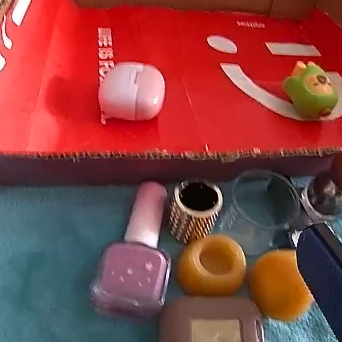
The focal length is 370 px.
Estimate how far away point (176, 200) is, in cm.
18.5
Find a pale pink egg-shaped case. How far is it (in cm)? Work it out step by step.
Pixel: (131, 98)
Edges: (98, 91), (165, 91)
Apparent size = 165 − 98 = 67 px
Physical size ≈ 4.7 cm
Distance from the camera = focal length × physical size / apparent size = 370 × 4.7 / 67 = 26.0 cm
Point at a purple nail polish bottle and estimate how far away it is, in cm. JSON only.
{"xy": [131, 269], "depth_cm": 16.4}
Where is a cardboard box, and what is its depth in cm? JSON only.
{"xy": [2, 172], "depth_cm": 19.6}
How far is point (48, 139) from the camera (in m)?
0.23
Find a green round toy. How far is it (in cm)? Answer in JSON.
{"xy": [312, 96], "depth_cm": 27.0}
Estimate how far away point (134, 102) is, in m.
0.25
